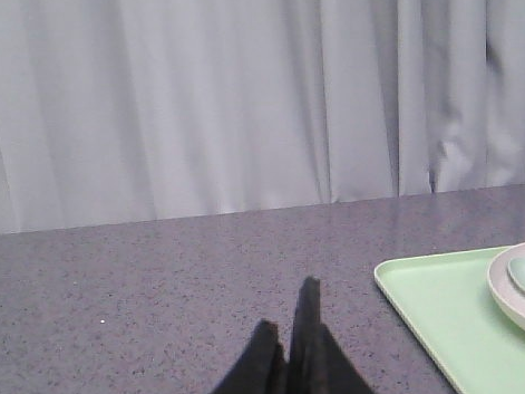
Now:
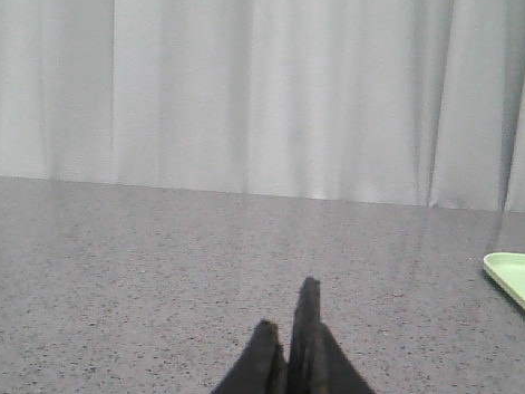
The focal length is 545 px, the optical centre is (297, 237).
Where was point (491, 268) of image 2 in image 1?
[379, 280]
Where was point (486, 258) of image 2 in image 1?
[376, 269]
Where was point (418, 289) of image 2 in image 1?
hidden
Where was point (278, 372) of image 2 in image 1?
on the gripper
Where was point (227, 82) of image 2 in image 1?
[116, 114]
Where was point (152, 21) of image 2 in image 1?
[25, 65]
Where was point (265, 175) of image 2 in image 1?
[171, 197]
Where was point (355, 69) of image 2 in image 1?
[240, 86]
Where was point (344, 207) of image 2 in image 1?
[252, 217]
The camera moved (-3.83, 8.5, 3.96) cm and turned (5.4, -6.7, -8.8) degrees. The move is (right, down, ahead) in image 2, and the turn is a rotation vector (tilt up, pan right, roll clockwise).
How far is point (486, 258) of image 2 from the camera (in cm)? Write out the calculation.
Same point in image 1: (376, 269)
Lens distortion: small
Without the rotation = (376, 269) rotated by (-5.4, 6.7, 8.8) degrees = (433, 339)
Shift in y = 339 - 258 = 81 px
Pixels from centre = 339 - 237 = 102 px
Depth = (focal length * move down - pixels from centre * move ahead) / shift = (545 * 8.5 - 102 * 3.96) / 81 = (4632.5 - 403.92) / 81 = 4228.58 / 81 = 52.2 cm
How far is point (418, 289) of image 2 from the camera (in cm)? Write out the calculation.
Same point in image 1: hidden, so can't triangulate
Depth by eye ≈ 46.6 cm
